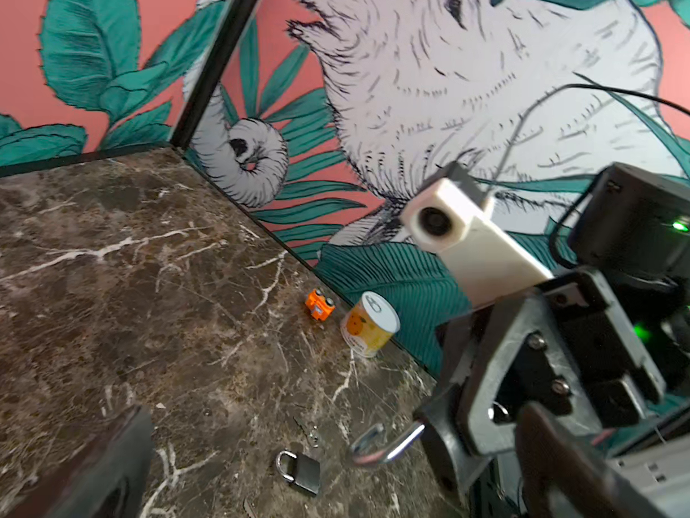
In this photo, of the black padlock at x=308, y=470 and the can at x=368, y=326, the one closer to the camera is the black padlock.
Measured in 3D, the distance from the black padlock at x=308, y=470 to the can at x=368, y=326 is 22.2 cm.
From the image, the width of the can at x=368, y=326 is estimated at 9.1 cm.
